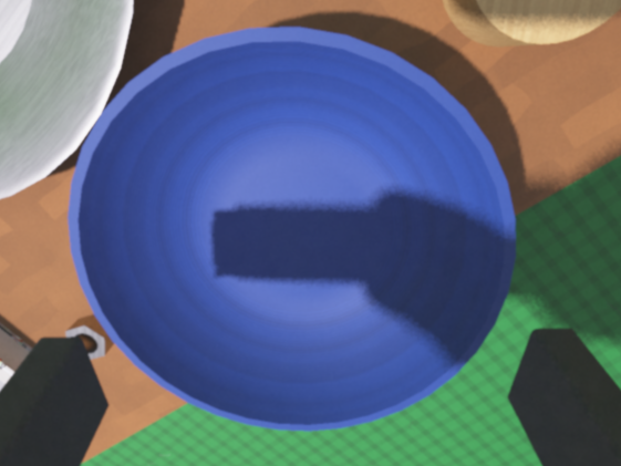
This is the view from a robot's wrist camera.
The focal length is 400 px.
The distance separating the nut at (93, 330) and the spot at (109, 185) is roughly 3 inches.
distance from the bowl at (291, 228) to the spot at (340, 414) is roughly 3 inches
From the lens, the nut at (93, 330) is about 6 inches away.
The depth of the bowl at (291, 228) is 6 inches.
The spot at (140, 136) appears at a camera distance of 4 inches.
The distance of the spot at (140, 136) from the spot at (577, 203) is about 6 inches.
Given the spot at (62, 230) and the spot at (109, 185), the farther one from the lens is the spot at (62, 230).
